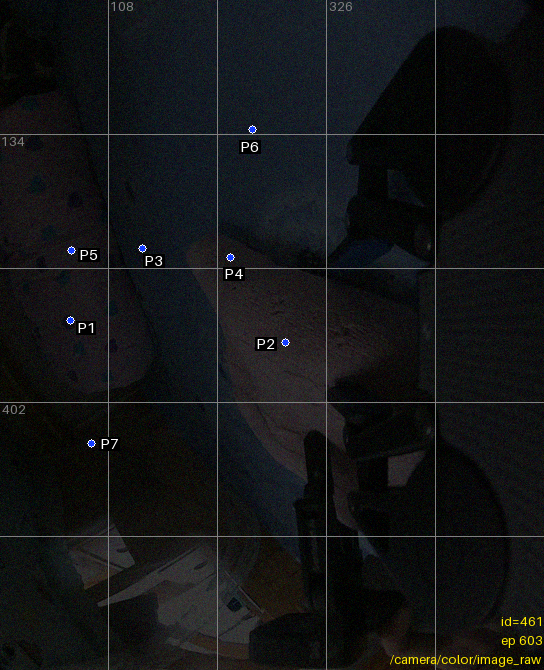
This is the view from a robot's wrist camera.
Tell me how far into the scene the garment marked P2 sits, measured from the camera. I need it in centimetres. 15.3 centimeters
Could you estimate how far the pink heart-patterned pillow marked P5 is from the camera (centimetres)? 61.1 centimeters
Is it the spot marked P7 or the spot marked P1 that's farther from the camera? the spot marked P7
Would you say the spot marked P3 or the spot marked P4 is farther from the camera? the spot marked P3
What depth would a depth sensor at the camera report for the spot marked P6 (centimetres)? 17.8 centimeters
